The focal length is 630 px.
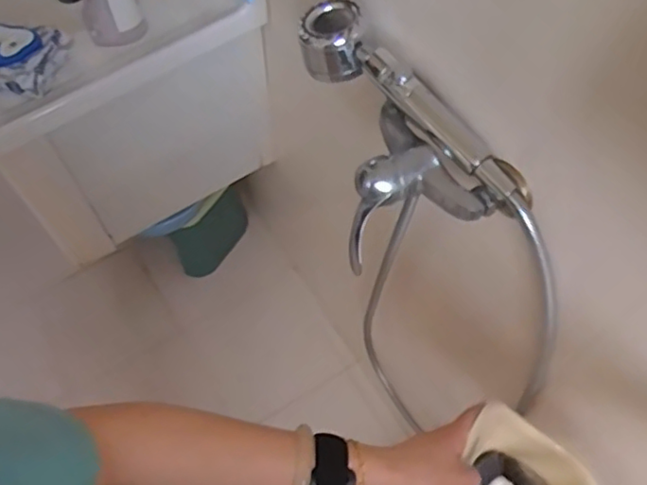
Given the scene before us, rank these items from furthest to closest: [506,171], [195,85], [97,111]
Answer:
1. [195,85]
2. [97,111]
3. [506,171]

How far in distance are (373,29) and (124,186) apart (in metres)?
0.56

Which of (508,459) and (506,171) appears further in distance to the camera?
(508,459)

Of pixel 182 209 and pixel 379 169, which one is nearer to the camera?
pixel 379 169

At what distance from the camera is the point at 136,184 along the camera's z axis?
1060 millimetres

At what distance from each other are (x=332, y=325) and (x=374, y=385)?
16.0 cm

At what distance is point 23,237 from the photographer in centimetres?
144.7

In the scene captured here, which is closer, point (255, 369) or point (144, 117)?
point (144, 117)

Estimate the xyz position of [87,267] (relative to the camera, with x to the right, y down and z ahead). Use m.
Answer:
(-0.563, 0.059, 1.461)

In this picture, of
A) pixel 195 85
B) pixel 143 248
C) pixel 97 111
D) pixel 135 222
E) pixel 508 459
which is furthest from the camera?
pixel 143 248

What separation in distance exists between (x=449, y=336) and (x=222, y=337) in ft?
2.05

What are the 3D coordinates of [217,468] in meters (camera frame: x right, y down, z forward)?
(-0.076, 0.161, 0.446)

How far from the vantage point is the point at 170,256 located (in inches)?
55.94

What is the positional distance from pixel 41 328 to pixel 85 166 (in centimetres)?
66.9

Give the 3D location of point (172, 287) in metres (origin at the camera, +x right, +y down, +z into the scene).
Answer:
(-0.354, 0.106, 1.448)

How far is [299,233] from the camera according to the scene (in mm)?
1461

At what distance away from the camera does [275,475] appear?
463 millimetres

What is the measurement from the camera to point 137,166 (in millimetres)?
1024

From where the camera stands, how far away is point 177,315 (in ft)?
4.75

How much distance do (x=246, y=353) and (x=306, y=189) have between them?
0.40 meters

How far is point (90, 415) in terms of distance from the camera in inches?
16.51

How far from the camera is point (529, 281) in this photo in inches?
29.21

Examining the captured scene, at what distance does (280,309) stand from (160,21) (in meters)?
0.76
